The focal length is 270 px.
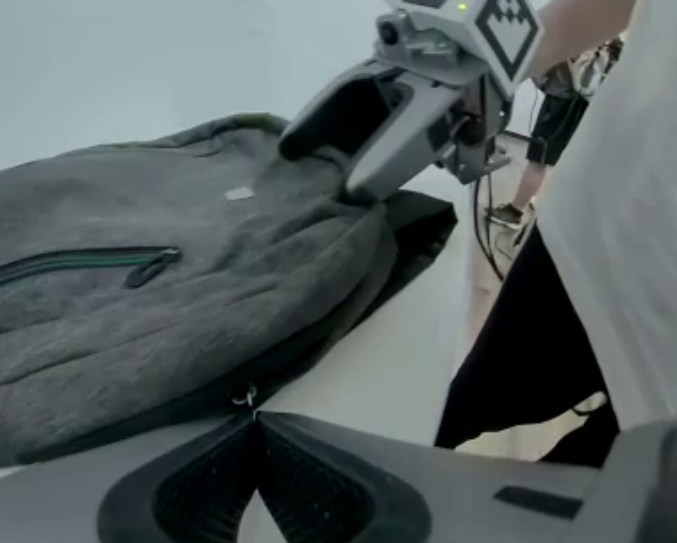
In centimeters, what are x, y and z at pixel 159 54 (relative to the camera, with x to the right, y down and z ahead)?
(-34.8, -49.0, 40.9)

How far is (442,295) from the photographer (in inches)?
7.60

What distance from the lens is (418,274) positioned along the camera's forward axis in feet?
0.663

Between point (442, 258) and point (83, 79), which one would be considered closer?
point (442, 258)

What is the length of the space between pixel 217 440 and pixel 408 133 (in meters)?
0.170

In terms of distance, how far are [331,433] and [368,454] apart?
1.7cm

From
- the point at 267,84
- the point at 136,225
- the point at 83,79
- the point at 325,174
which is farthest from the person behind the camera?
the point at 267,84

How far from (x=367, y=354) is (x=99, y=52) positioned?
64.3 cm

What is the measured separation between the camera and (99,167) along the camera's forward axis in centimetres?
15.9

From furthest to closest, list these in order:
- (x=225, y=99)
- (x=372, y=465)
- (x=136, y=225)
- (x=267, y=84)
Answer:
(x=267, y=84) > (x=225, y=99) > (x=136, y=225) > (x=372, y=465)

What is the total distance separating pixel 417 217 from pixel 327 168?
79 mm

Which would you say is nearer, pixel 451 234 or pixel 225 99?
pixel 451 234

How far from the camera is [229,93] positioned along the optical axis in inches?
25.30

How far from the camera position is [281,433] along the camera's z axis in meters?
0.083

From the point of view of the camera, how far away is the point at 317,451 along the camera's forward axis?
0.236 feet

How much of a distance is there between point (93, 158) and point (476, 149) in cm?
31.2

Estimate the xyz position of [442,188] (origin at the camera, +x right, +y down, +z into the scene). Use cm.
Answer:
(11.8, -9.1, 30.4)

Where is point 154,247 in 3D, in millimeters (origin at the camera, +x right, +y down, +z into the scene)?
(-109, -16, 136)

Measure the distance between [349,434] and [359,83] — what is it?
0.746 ft

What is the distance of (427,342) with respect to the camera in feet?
0.544

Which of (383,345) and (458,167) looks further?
(458,167)

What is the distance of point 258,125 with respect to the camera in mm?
268

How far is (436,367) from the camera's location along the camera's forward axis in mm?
155
